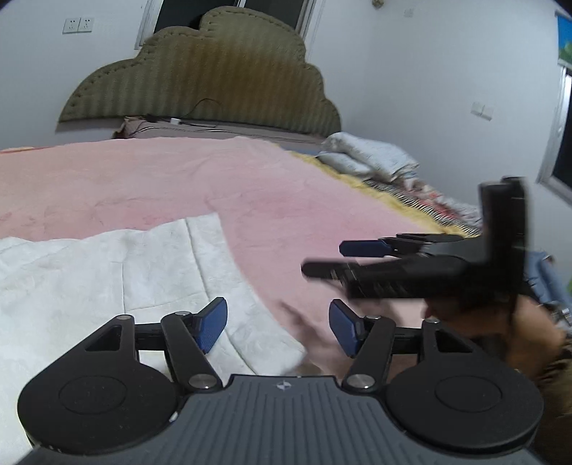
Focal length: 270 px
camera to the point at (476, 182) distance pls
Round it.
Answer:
1.4 m
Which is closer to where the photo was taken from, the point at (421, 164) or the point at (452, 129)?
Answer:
the point at (452, 129)
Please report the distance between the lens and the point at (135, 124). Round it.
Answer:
1.1 m
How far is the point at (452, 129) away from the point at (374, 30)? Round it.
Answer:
1.2 m
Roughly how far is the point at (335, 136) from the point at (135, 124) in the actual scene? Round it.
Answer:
0.9 m
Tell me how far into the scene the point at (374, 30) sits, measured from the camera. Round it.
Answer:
1.9 m
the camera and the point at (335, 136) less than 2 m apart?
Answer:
yes
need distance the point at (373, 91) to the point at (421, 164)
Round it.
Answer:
0.8 m
